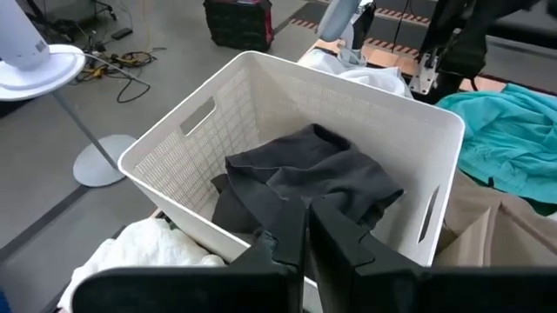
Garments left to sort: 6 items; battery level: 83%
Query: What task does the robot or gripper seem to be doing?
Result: It seems to be handling cloth items, either putting them into a basket or taking them out.
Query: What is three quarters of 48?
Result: 36
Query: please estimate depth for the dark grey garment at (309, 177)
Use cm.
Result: Roughly 40 centimetres from the viewpoint.
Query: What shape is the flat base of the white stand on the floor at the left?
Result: Round
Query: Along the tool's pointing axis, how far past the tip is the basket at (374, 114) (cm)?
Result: Estimated 35 centimetres.
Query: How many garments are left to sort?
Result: 6 items
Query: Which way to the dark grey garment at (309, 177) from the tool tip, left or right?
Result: I'd say right.
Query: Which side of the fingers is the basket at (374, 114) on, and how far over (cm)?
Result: 14 centimetres right, roughly.
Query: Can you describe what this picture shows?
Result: A black gripper reaches over a white plastic basket holding dark grey cloth, with white, teal and brown fabrics around it and a grey floor with cables behind.
